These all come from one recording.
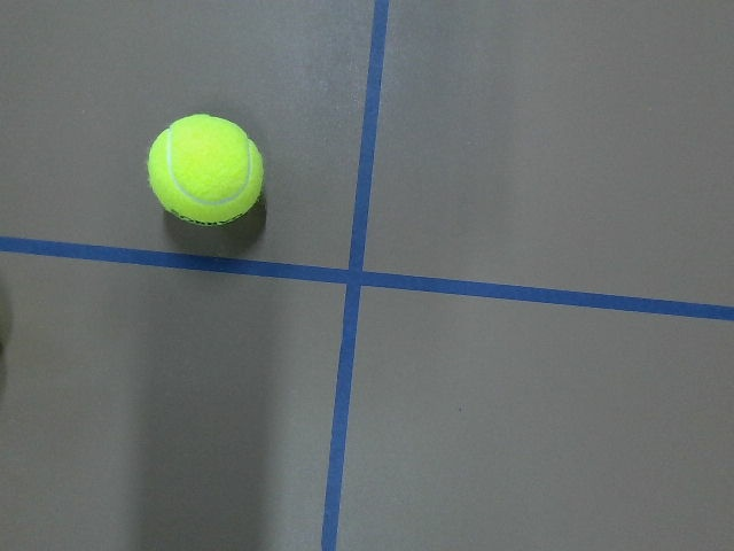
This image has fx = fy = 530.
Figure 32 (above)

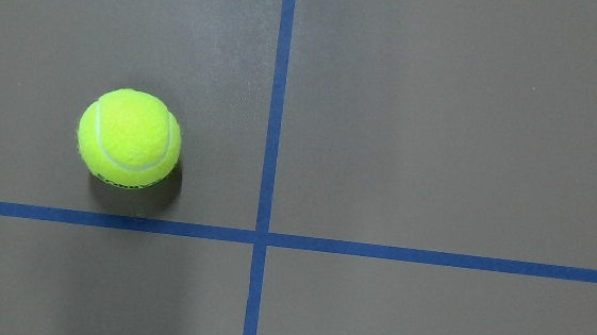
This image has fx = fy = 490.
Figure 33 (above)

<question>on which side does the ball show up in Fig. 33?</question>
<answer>left</answer>
